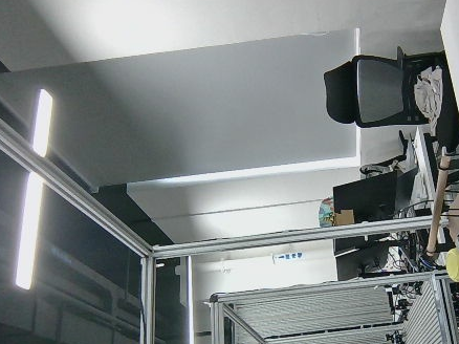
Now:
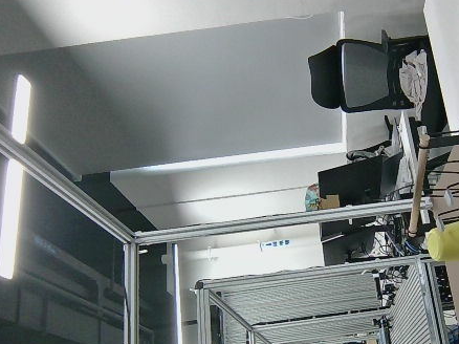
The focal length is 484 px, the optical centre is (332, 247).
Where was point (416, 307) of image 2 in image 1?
[430, 324]
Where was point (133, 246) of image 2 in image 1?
[150, 260]
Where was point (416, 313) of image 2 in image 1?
[430, 329]
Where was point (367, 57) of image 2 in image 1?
[382, 73]
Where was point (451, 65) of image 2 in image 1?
out of view
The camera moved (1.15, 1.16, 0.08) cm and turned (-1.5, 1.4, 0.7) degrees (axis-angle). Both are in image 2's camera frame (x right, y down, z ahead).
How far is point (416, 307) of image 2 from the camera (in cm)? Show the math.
In image 1: (430, 324)
Lens distortion: small
With the camera's turn undone = (430, 324) rotated by (1.5, -1.4, -0.7) degrees = (418, 310)
Shift in y = 310 − 307 = 3 px, too small to triangulate
Depth ≈ 217.2 cm
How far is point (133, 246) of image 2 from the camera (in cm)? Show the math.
In image 1: (150, 260)
Lens distortion: small
With the camera's turn undone = (150, 260) rotated by (1.5, -1.4, -0.7) degrees = (137, 250)
Shift in x = 137 − 133 = 4 px, too small to triangulate
Depth ≈ 143.8 cm
